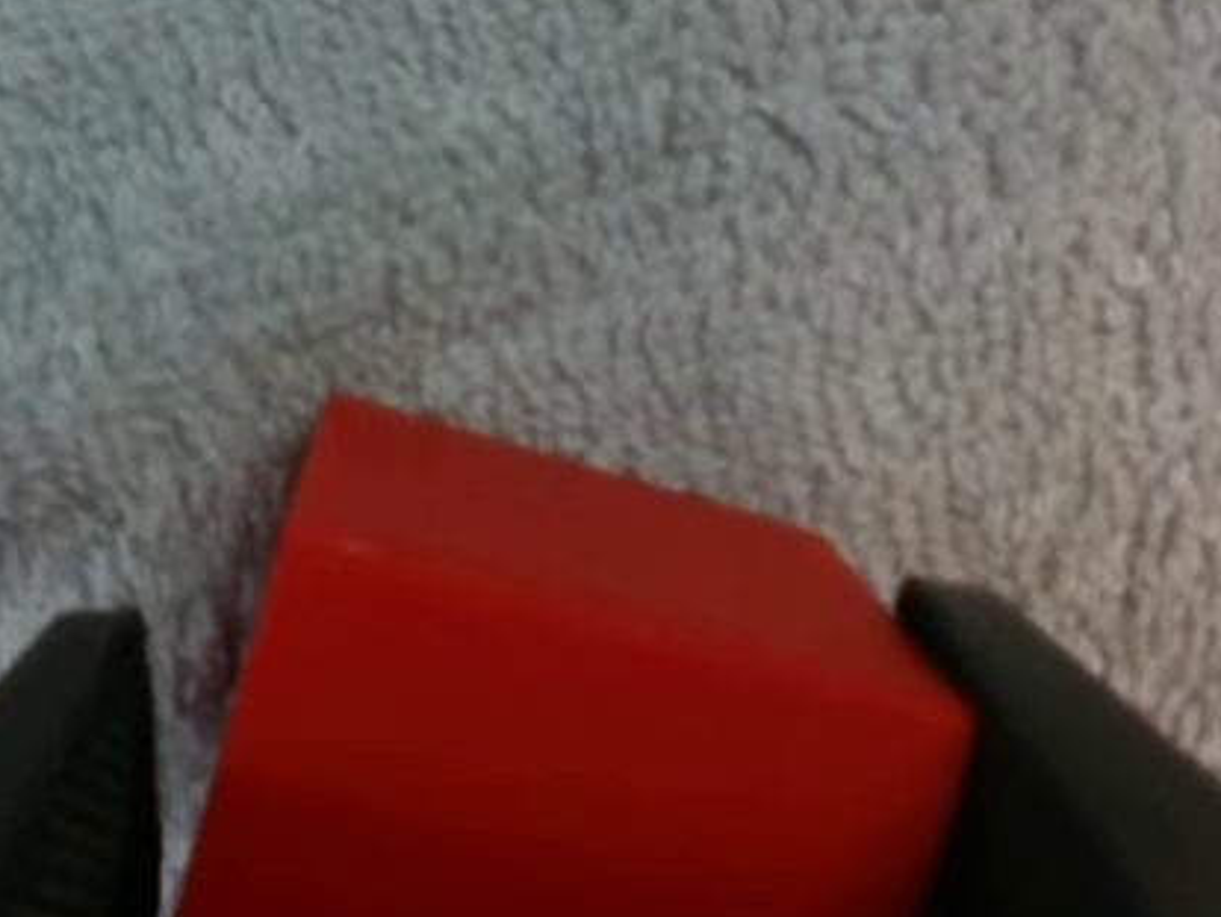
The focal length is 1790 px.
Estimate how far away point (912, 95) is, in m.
0.13
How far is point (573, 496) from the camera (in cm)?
12.3
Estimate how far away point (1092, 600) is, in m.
0.14
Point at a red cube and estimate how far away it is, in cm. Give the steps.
Location: (561, 703)
Edges: (245, 669), (933, 858)
Span in pixels = sqrt((933 - 245)**2 + (858 - 669)**2) = 713 px
Real span ~ 4.0 cm
Depth = focal length * real span / span in pixels = 1790 * 4.0 / 713 = 10.0 cm
